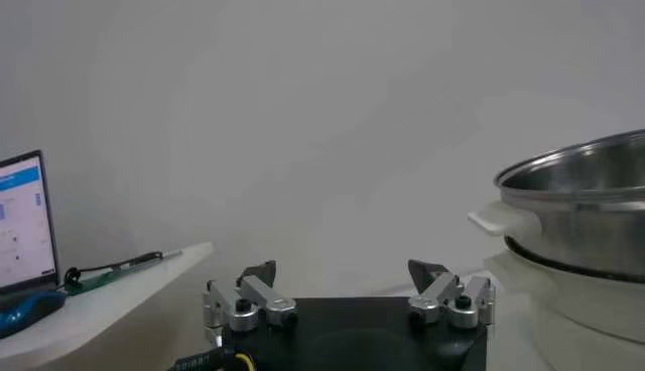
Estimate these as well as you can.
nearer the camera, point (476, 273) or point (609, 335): Point (609, 335).
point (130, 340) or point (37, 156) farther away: Point (130, 340).
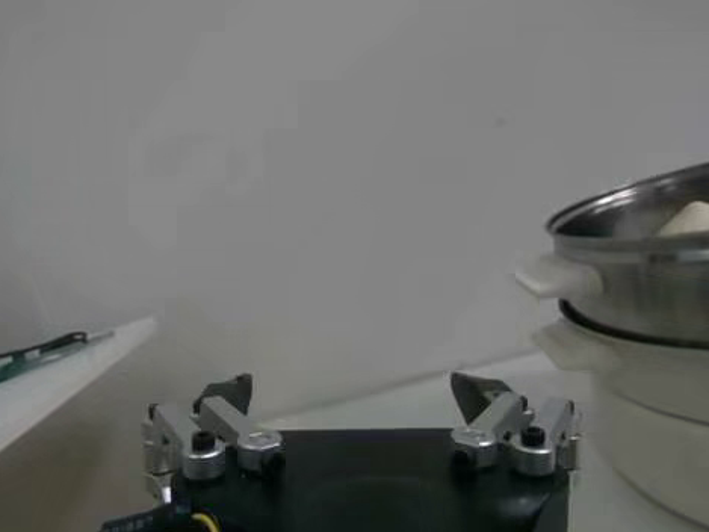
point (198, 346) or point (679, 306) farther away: Point (198, 346).
